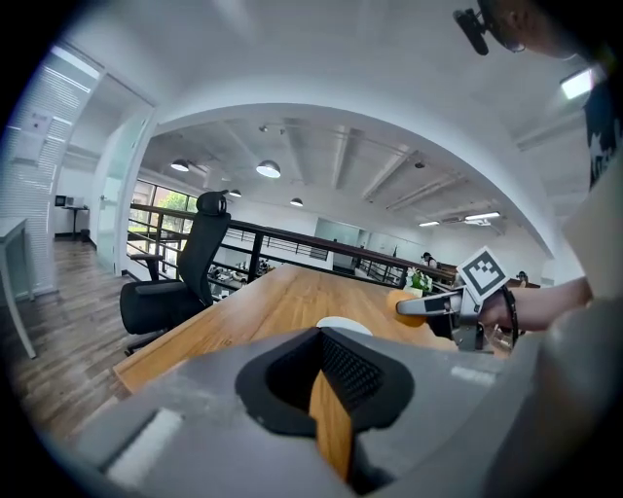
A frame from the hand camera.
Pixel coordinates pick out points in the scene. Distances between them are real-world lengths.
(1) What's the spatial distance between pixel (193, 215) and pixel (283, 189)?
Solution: 5571 mm
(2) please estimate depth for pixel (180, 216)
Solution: 1137 mm
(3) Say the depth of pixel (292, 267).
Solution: 947 mm
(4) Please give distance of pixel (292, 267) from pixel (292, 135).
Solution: 3883 mm
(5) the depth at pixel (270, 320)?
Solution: 343 mm
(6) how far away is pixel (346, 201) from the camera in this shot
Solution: 6004 mm
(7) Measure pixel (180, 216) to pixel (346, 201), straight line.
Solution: 5838 mm
